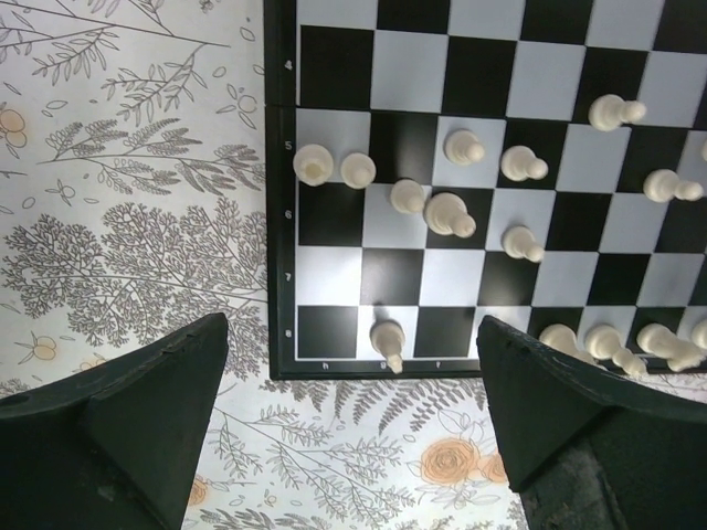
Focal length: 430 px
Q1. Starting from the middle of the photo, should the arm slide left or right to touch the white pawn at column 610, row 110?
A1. right

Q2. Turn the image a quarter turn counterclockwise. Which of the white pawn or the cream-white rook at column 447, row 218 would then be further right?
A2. the cream-white rook

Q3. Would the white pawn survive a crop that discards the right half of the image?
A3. no

